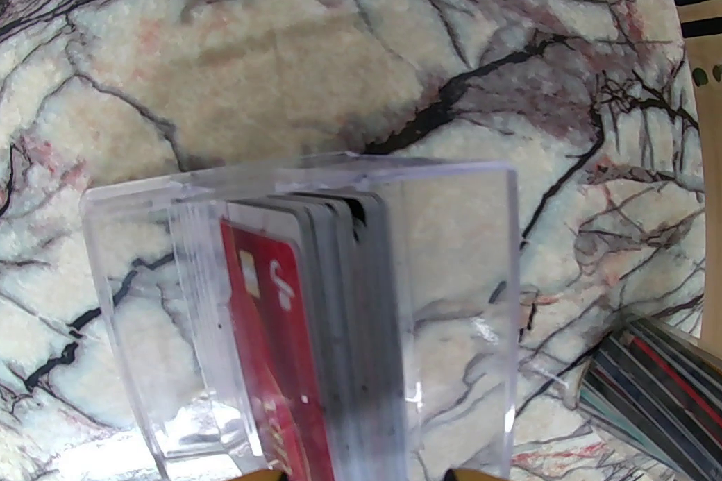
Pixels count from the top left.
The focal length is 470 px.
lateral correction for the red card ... left
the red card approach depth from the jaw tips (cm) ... 2.5
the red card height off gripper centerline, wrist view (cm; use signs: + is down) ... -1.5
